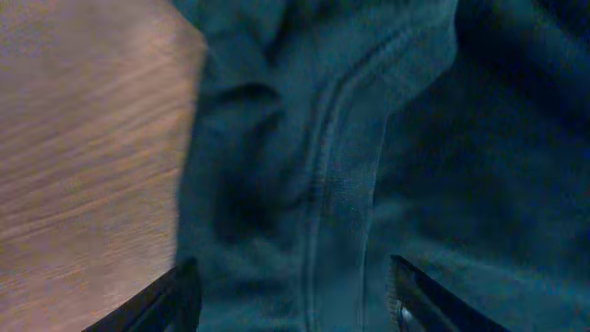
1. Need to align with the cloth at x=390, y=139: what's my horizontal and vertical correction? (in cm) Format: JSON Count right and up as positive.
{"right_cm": 3.7, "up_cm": 3.1}
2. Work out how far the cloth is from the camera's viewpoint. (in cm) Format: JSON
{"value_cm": 11.4}
